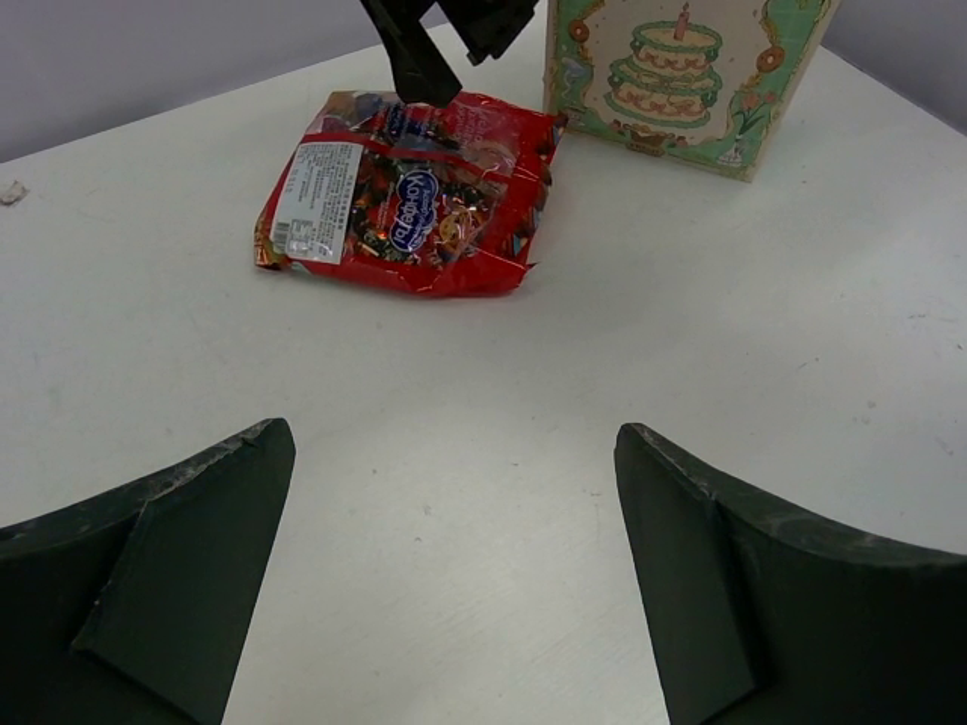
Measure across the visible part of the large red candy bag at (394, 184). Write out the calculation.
Real size ≈ 20.8 cm
Endpoints: (288, 166), (541, 210)
Size in the image = √((541 - 288)² + (210 - 166)²) = 257 px
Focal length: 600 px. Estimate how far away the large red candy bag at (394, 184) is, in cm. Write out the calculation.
Distance from the camera = focal length × real size / size in the image = 600 × 20.8 / 257 = 48.6 cm
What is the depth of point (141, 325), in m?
0.460
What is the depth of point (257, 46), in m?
0.609
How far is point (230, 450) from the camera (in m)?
0.119
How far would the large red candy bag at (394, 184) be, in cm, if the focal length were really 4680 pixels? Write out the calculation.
Distance from the camera = focal length × real size / size in the image = 4680 × 20.8 / 257 = 378.8 cm
